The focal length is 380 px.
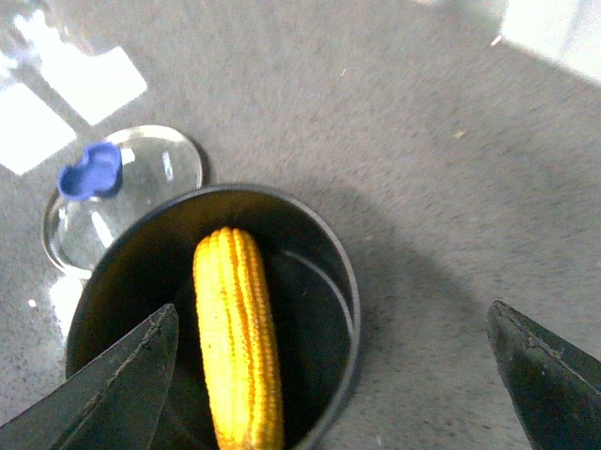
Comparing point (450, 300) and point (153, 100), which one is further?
point (153, 100)

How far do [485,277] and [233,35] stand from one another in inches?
16.79

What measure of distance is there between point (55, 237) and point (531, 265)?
1.388 ft

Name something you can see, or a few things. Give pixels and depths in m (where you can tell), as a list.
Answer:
- pot (343,282)
- corn (239,338): 0.234 m

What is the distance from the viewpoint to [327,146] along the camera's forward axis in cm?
36.7

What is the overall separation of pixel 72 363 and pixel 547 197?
1.175ft

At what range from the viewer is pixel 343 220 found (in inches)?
12.71

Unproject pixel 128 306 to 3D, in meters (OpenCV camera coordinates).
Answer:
(-0.122, 0.054, 0.262)

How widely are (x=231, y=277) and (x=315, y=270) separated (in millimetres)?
75

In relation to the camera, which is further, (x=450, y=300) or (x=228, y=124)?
(x=228, y=124)

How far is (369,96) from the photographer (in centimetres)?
39.1

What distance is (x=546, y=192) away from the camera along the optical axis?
30.3 cm

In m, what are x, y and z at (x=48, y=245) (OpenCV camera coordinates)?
(-0.245, 0.015, 0.360)

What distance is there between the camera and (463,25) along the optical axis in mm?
419

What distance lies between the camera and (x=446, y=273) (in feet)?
0.937

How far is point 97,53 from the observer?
0.523 meters

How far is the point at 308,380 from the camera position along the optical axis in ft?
0.851
